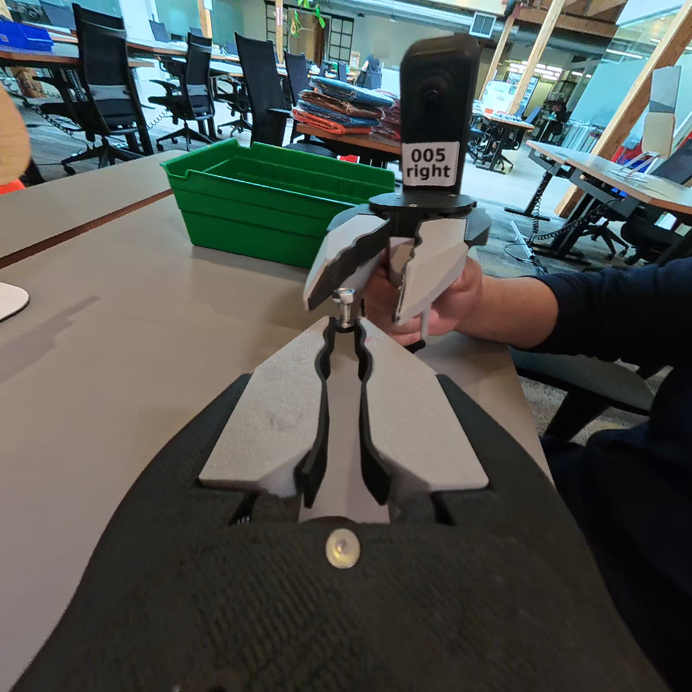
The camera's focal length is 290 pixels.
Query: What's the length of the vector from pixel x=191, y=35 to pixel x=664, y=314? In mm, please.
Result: 4017
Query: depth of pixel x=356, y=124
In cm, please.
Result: 146.7
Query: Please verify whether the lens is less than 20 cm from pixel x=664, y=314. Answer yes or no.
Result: No
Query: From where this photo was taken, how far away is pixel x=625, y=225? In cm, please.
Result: 219.2
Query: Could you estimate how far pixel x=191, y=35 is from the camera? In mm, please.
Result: 2626
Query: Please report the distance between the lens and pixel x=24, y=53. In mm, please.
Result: 1651
